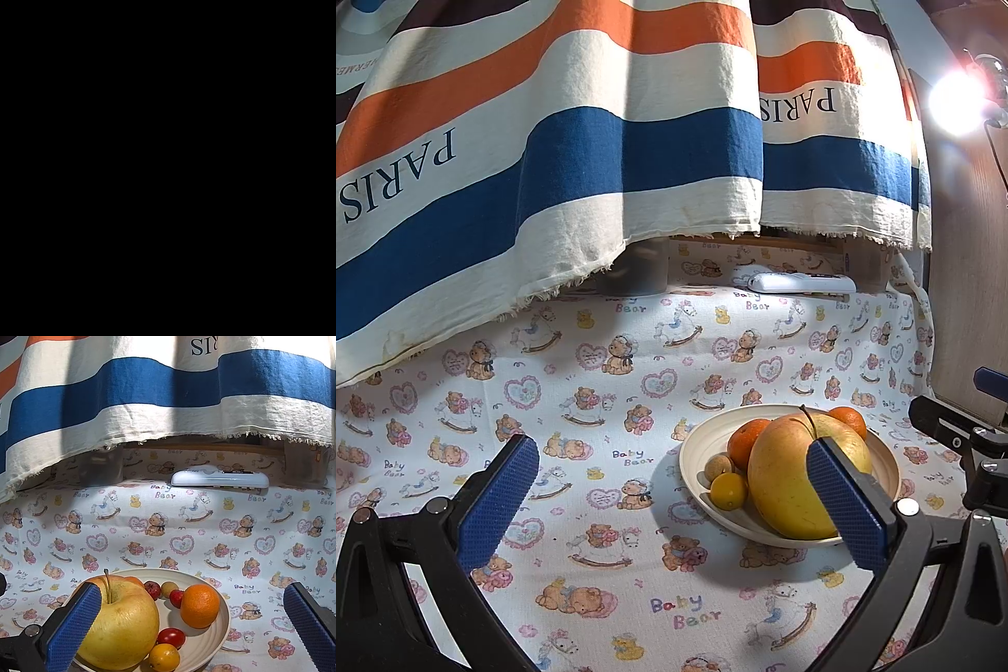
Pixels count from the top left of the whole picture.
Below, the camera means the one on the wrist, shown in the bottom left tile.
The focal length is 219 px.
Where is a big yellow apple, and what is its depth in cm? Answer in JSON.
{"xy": [121, 629], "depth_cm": 14.4}
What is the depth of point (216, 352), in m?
0.269
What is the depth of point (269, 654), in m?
0.186
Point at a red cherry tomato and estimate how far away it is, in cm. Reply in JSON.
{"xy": [170, 637], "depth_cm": 18.8}
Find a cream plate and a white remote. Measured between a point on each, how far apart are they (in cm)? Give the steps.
Cream plate: at (222, 621), depth ~ 22.3 cm
White remote: at (220, 479), depth ~ 29.8 cm
Gap across the image ~ 17.0 cm
Depth gap = 29.8 - 22.3 = 7.5 cm
Total distance = sqrt(gap across the image**2 + depth gap**2) = sqrt(17.0**2 + 7.5**2) = 18.6 cm
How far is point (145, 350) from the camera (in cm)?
20.8
